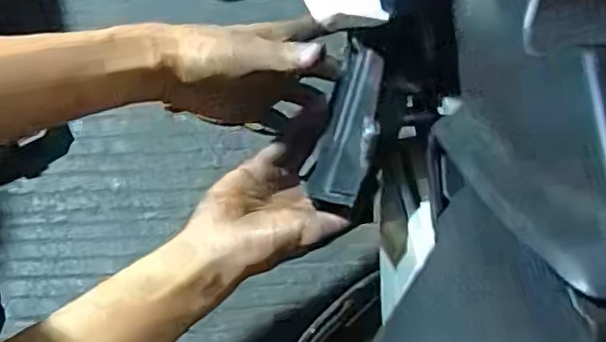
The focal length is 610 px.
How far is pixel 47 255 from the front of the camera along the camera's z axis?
61.1 centimetres

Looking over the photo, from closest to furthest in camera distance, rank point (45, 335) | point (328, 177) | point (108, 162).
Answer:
point (328, 177), point (45, 335), point (108, 162)

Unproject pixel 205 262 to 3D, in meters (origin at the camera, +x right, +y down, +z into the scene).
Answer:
(-0.065, 0.060, 0.395)

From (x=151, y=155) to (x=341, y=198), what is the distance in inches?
17.50

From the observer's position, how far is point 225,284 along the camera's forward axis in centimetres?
40.4

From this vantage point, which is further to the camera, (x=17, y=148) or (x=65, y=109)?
(x=17, y=148)

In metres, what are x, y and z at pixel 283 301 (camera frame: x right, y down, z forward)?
(-0.022, 0.130, 0.605)

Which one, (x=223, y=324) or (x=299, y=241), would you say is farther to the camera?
(x=223, y=324)

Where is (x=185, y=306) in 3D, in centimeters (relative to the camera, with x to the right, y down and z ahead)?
(-7.7, 8.7, 38.6)

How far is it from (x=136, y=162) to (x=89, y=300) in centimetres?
31.6

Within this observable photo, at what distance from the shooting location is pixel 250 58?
1.248 ft

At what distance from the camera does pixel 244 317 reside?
59.9 cm

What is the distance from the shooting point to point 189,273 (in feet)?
1.28

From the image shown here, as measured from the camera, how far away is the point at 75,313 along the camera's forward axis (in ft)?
1.19

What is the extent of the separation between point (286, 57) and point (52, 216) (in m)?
0.39

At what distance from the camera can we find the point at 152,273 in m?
0.39

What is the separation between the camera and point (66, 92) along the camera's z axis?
1.227 feet

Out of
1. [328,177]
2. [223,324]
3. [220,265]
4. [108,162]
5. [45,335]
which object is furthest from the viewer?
[108,162]

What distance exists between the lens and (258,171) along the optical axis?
45.1 centimetres

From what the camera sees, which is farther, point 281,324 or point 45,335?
point 281,324

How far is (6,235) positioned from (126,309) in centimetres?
32.1

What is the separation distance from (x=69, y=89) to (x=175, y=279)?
5.42 inches

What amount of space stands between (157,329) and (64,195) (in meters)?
0.33
